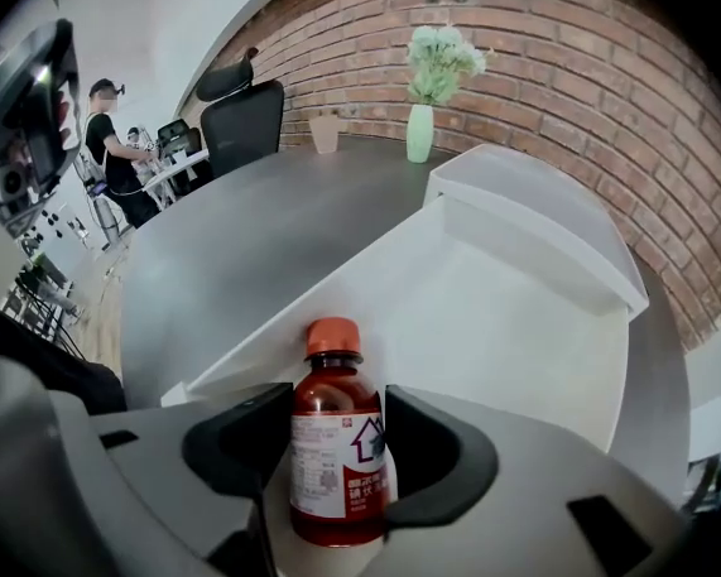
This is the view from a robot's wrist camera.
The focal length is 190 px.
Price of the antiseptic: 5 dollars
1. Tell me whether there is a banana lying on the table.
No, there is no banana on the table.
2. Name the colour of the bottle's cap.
The bottle's cap is orange-red.
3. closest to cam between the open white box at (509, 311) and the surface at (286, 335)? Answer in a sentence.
Comparing the open white box at (509, 311) and the surface at (286, 335), the smaller distance from the camera belongs to the surface at (286, 335).
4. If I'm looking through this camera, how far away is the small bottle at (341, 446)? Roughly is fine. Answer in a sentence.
The small bottle at (341, 446) is at a depth of 7 cm.
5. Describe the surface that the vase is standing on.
The vase is standing on a smooth grey tabletop.
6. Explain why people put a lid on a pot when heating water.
A lid traps heat and steam, so the water boils faster and uses less energy.
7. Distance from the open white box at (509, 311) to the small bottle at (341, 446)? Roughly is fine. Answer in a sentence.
From the small bottle at (341, 446) to the open white box at (509, 311) it is 15 cm.
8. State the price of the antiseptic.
5 dollars
